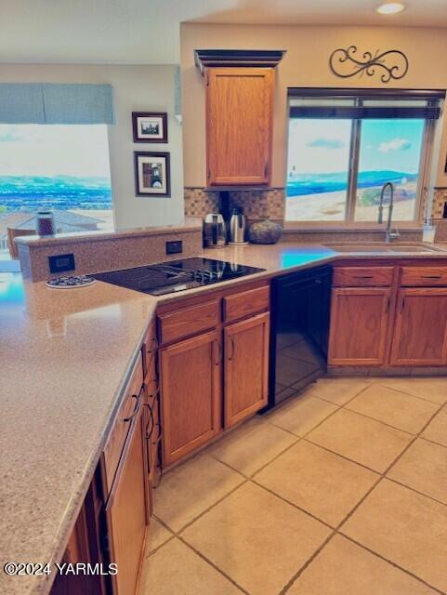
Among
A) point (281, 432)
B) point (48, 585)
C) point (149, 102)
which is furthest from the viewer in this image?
point (149, 102)

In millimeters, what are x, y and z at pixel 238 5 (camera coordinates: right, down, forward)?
(95, -1870, 2676)

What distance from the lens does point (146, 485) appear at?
5.13 ft

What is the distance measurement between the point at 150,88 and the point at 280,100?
1.91 meters

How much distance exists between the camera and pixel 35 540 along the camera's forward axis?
584 millimetres

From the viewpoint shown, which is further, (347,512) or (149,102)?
(149,102)

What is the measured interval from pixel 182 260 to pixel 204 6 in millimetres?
1659

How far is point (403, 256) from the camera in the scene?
2.88 meters

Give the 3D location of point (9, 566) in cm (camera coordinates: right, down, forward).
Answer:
(-28, 35, 55)

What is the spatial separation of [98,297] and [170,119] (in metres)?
3.31

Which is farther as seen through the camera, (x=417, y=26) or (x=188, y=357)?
(x=417, y=26)

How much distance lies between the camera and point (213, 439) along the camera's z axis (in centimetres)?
225

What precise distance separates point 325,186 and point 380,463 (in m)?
2.24

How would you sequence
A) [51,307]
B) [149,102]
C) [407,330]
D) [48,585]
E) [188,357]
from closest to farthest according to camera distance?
[48,585], [51,307], [188,357], [407,330], [149,102]

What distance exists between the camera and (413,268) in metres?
2.91

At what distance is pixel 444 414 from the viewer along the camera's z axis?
103 inches

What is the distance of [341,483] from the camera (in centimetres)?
201

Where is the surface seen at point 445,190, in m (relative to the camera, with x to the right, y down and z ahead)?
(1.79, -0.87, 3.38)

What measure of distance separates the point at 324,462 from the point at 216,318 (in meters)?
0.94

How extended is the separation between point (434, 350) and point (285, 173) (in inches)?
69.0

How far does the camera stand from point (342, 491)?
196 centimetres

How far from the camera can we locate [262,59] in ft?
8.86
